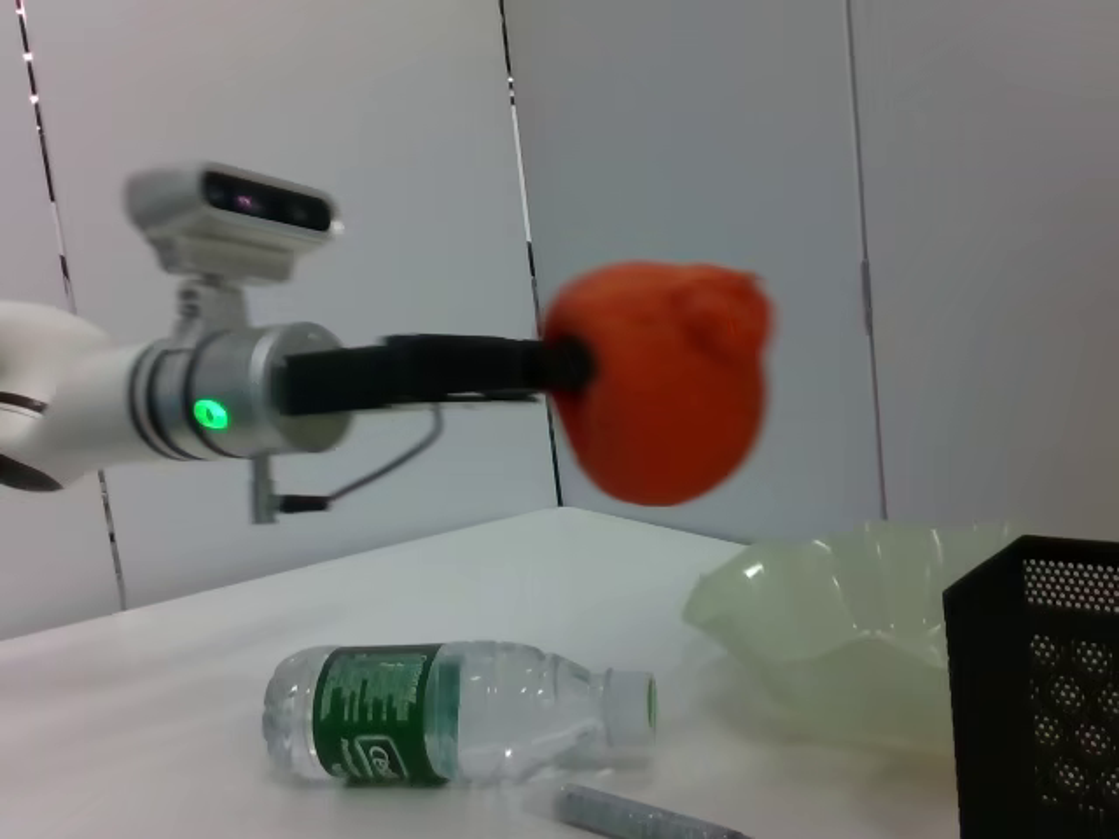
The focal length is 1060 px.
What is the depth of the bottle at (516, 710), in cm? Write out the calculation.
True size ≈ 18.0 cm
Edge pixels: (262, 719), (654, 706)
Size in the image = √((654 - 262)² + (719 - 706)²) = 392 px
Depth = focal length · true size / size in the image = 1060 · 18.0 / 392 = 48.7 cm
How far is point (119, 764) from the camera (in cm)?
54.8
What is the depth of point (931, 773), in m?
0.443
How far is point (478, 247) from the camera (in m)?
0.995
